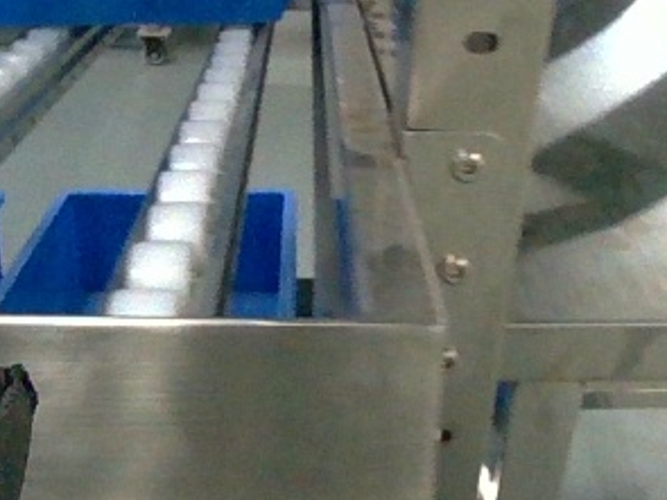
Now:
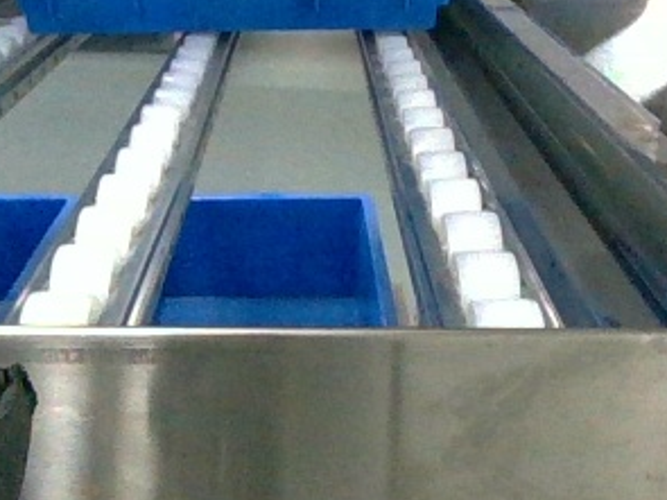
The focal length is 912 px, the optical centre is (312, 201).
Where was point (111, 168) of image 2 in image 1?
out of view
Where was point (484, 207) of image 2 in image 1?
[218, 197]
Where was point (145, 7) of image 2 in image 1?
out of view
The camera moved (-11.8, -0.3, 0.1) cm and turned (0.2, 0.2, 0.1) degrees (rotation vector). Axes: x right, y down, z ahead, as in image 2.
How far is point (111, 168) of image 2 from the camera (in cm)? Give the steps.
Match in image 1: out of view, so can't triangulate
Estimated depth: about 42.4 cm
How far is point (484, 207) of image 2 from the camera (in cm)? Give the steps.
Match in image 1: (218, 197)
Lens distortion: small
With the camera's turn undone = (218, 197) rotated by (-0.2, -0.2, -0.1) degrees = (215, 200)
Parallax in x = 215 - 484 = -269 px
Pixels from centre = 215 - 312 = -97 px
Depth = (focal length * move right - pixels from centre * move ahead) / parallax = (912 * (-11.8) - (-97) * 0.1) / (-269) = (-10761.6 - (-9.7)) / (-269) = -10751.9 / (-269) = 40.0 cm
